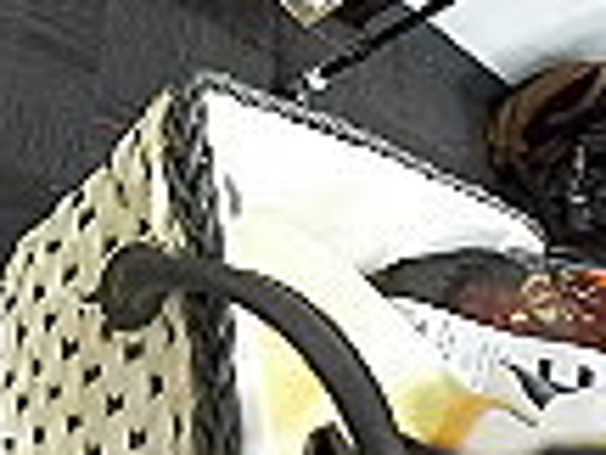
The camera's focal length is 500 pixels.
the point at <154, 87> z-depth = 35.1 inches
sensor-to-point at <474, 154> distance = 67.6 inches
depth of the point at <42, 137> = 28.3 inches
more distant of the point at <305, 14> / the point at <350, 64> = The point at <350, 64>
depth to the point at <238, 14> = 42.7 inches
